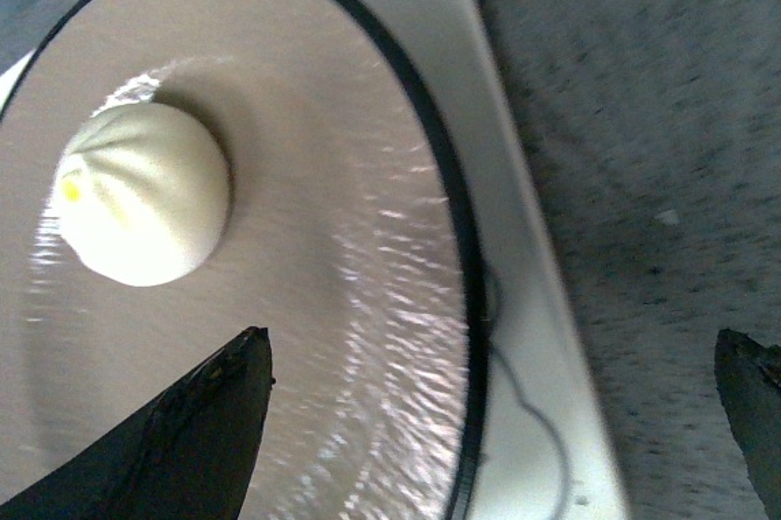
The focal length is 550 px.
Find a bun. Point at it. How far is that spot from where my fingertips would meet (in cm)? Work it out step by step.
Where the fingertips would meet: at (480, 345), depth ~ 10.0 cm
Bun: at (144, 210), depth ~ 16.5 cm
Forward = object depth - fingertip depth = 16.5 - 10.0 = 6.5 cm
Right of the fingertips ~ -9.7 cm
Down from the fingertips ~ -2.6 cm
Straight-line distance = sqrt(forward**2 + right**2 + down**2) = sqrt(6.5**2 + (-9.7)**2 + (-2.6)**2) = 12.0 cm
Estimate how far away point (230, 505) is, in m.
0.088
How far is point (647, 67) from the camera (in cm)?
15.2
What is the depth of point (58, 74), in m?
0.210
